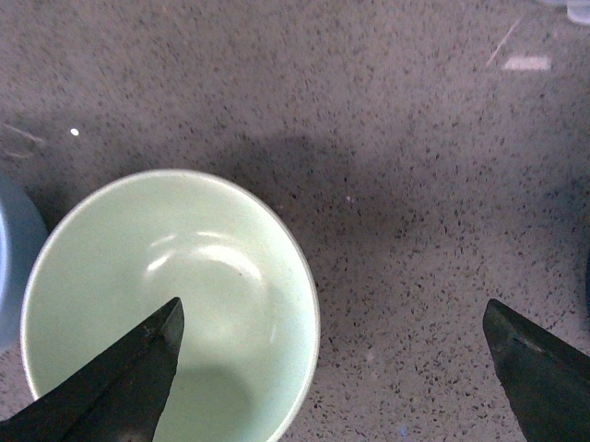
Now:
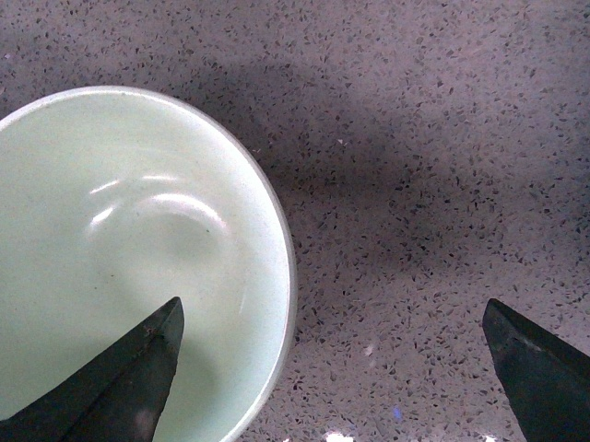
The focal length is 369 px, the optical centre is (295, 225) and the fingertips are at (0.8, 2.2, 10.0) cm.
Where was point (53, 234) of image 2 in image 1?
[119, 279]
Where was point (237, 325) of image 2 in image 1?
[267, 353]
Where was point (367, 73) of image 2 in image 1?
[368, 143]
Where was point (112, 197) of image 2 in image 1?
[165, 248]
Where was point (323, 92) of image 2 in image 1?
[333, 159]
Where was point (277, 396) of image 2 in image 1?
[301, 414]
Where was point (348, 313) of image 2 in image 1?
[358, 341]
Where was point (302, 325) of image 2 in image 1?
[320, 352]
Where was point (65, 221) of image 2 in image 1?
[128, 268]
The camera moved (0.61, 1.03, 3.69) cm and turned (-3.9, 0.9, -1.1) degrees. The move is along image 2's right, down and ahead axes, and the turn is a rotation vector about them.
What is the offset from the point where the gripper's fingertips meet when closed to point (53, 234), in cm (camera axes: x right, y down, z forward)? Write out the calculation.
Same point in image 1: (119, 279)
Lens distortion: small
Without the rotation = (119, 279) rotated by (3.9, -0.9, 1.1) degrees = (112, 250)
Shift in x = 112 - 53 = 59 px
Pixels from centre = 112 - 295 = -183 px
Depth = (focal length × move right - pixels from centre × move ahead) / shift = (369 × 0.61 - (-183) × 3.69) / 59 = (225.09 - (-675.27)) / 59 = 900.36 / 59 = 15.3 cm
Right of the camera ≈ -10.2 cm
Down from the camera ≈ 0.4 cm
Offset = (right, down, depth) - fingertips = (-10.2, 0.4, 15.3) - (0.8, 2.2, 10.0) = (-11.0, -1.8, 5.3) cm
Is that point where the fingertips would close? no
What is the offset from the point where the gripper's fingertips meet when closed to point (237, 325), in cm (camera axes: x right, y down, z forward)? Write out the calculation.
Same point in image 1: (267, 353)
Lens distortion: small
Without the rotation = (267, 353) rotated by (3.9, -0.9, 1.1) degrees = (260, 325)
Shift in x = 260 - 237 = 23 px
Pixels from centre = 260 - 295 = -35 px
Depth = (focal length × move right - pixels from centre × move ahead) / shift = (369 × 0.61 - (-35) × 3.69) / 23 = (225.09 - (-129.15)) / 23 = 354.24 / 23 = 15.4 cm
Right of the camera = (x - centre x) × depth / focal length = (237 - 295) × 15.4 / 369 = -2.4 cm
Down from the camera = (y - centre y) × depth / focal length = (325 - 225) × 15.4 / 369 = 4.2 cm
Offset = (right, down, depth) - fingertips = (-2.4, 4.2, 15.4) - (0.8, 2.2, 10.0) = (-3.2, 2.0, 5.4) cm
Is that point where the fingertips would close? no
